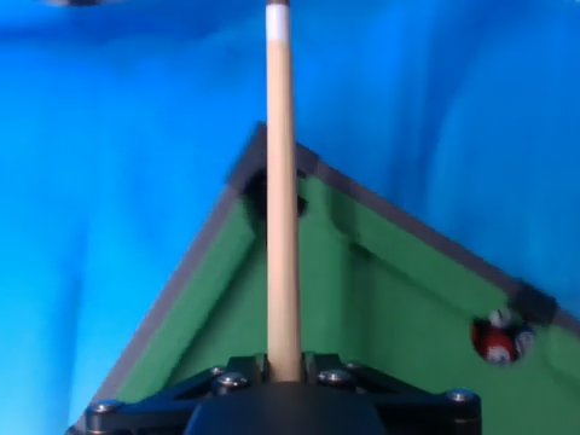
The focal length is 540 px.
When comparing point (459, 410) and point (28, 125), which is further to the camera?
point (28, 125)

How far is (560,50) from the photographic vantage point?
0.362 meters

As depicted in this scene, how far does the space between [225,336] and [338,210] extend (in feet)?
0.296

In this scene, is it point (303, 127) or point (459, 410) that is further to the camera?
point (303, 127)

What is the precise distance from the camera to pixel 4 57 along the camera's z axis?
1.230 ft

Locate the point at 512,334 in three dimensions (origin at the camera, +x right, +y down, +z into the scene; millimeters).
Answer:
(117, 61, 288)

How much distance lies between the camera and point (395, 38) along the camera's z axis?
0.365 meters

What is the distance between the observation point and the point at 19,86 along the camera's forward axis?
1.231 feet

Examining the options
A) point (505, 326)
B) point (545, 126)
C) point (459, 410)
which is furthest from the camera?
point (545, 126)

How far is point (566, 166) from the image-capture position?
1.199 ft

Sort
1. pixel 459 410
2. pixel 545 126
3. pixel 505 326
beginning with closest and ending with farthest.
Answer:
1. pixel 459 410
2. pixel 505 326
3. pixel 545 126

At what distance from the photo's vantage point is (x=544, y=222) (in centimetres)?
36.7

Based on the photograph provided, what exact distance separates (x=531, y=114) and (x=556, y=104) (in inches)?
0.70

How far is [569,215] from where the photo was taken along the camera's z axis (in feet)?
1.203

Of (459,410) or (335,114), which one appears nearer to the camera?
(459,410)

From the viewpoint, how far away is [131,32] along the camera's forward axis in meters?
0.371

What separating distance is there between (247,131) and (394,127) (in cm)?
10.0

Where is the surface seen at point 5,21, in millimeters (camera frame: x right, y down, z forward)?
(-194, -134, 374)

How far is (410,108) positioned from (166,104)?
16.5cm

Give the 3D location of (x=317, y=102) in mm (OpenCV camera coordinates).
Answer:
(18, -78, 369)

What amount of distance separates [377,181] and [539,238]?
115mm

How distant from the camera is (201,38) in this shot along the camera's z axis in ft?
1.211

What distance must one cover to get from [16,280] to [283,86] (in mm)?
278
